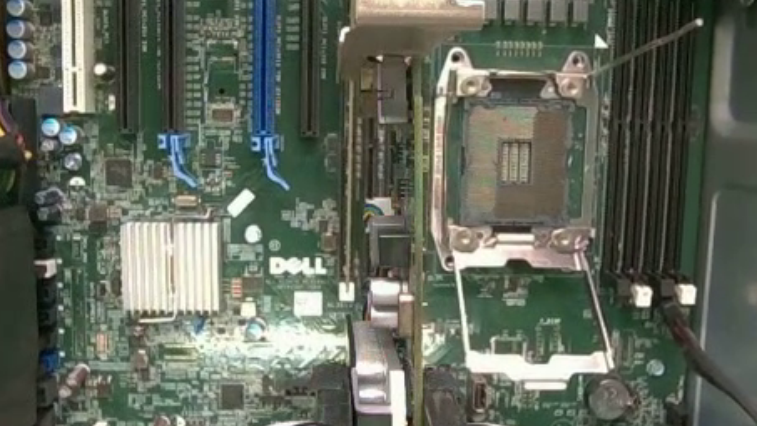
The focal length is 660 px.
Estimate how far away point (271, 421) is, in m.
0.315
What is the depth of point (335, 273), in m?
0.309
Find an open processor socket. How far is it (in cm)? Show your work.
Location: (515, 159)
Edges: (513, 260), (515, 70)
Size in the image = √((515 - 513)² + (260 - 70)²) = 190 px
True size ≈ 8.7 cm
Distance from the camera = focal length · true size / size in the image = 660 · 8.7 / 190 = 30.2 cm
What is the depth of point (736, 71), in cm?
29.6
